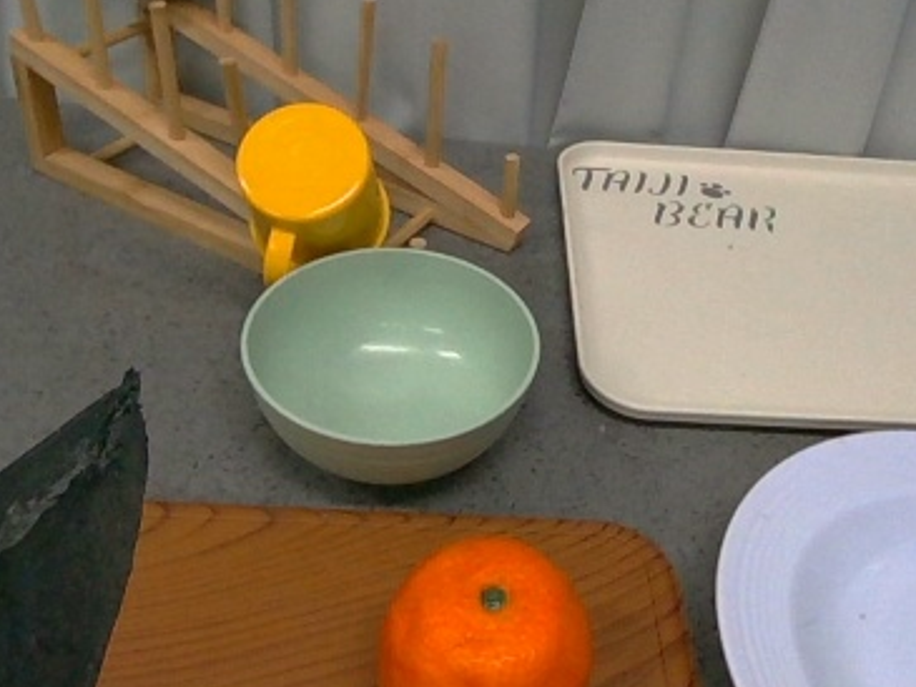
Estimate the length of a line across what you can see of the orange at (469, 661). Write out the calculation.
Physical span ≈ 6.9 cm
Edges: (380, 661), (593, 661)
Span in pixels = 593 - 380 = 213 px
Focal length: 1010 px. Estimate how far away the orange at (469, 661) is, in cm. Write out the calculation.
Distance = focal length × physical span / span in pixels = 1010 × 6.9 / 213 = 32.7 cm
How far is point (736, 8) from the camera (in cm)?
69.8
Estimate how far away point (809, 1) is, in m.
0.664
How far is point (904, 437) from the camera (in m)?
0.461
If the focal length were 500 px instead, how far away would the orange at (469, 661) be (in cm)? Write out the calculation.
Distance = focal length × physical span / span in pixels = 500 × 6.9 / 213 = 16.2 cm
